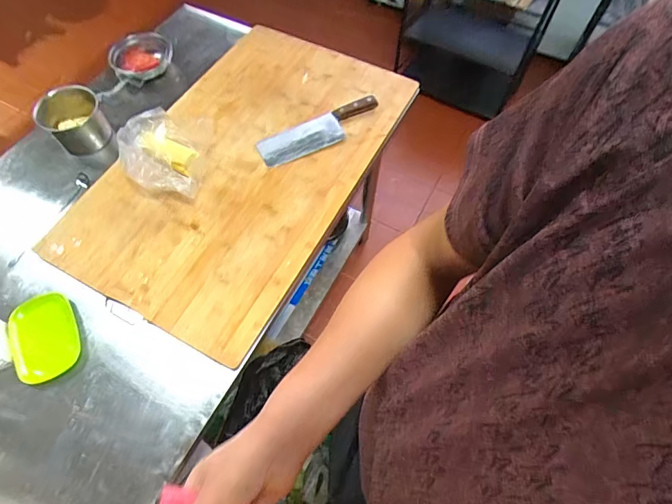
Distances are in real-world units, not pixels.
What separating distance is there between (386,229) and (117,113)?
43.89 inches

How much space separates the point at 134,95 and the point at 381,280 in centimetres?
106.8

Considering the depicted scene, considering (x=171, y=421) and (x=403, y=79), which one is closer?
(x=171, y=421)

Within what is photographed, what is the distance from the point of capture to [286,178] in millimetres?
953

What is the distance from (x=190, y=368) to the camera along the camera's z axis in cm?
76.3

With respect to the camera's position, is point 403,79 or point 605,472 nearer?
point 605,472

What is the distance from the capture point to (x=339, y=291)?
5.457 ft

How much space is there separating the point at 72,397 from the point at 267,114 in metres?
0.75

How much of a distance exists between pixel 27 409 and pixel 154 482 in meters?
0.27

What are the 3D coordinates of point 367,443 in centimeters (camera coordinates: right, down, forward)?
(3.4, 20.6, 44.4)

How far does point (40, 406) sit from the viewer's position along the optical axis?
2.407 ft

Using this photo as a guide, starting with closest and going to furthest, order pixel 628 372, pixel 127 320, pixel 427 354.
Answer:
pixel 628 372 < pixel 427 354 < pixel 127 320

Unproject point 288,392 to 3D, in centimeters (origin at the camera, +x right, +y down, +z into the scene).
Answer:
(-4.6, 13.7, 40.0)

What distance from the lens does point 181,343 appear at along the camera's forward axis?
0.78 m

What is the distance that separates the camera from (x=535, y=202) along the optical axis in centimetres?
24.7

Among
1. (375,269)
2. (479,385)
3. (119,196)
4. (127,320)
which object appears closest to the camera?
(479,385)

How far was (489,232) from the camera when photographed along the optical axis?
1.017 ft

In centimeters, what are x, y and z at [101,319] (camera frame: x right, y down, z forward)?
(-45.7, 13.2, 80.4)

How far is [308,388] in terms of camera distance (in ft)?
1.33

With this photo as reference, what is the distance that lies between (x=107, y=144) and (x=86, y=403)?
2.145 ft

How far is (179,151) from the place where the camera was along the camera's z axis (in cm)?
93.3

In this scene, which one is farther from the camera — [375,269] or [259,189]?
[259,189]

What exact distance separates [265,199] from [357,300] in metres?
0.55
